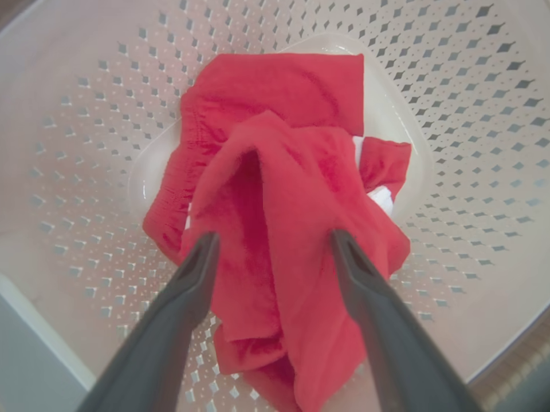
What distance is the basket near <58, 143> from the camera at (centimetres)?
14.4
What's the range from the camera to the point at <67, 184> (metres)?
0.163
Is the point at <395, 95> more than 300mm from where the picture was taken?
no
